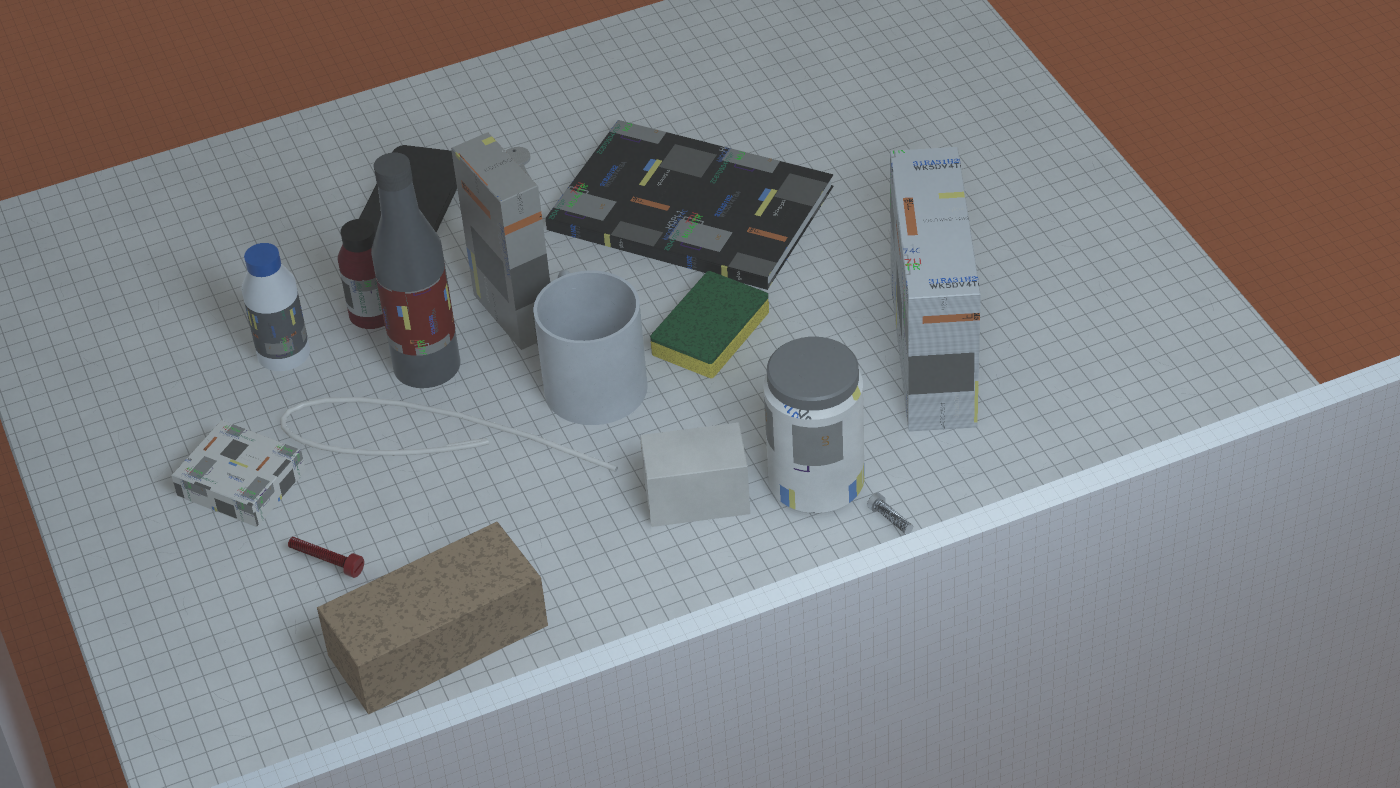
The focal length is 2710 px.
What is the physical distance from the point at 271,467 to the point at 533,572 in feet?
0.926

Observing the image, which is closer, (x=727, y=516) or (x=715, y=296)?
(x=727, y=516)

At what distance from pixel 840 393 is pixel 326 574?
45.1 cm

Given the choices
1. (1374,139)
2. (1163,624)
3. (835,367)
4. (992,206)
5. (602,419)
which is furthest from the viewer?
(1374,139)

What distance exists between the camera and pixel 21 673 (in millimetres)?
3163

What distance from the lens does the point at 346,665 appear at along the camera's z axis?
211.6cm

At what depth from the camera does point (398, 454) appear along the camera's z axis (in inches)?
91.26

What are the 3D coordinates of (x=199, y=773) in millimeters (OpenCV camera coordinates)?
(-386, 293, 2089)

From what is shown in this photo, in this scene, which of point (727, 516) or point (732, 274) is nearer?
point (727, 516)

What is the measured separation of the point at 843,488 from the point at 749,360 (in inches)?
7.91

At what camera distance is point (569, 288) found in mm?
2335

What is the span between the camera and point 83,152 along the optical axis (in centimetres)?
384.3

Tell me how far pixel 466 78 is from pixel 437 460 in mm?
525

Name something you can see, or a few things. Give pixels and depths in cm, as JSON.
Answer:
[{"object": "bottle", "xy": [412, 282], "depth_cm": 229.0}]

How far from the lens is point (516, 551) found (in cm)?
215.3

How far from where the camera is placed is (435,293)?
231.1cm

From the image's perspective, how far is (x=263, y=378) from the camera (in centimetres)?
239.8

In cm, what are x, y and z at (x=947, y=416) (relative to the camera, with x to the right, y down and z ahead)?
(21.0, 1.9, 229.5)
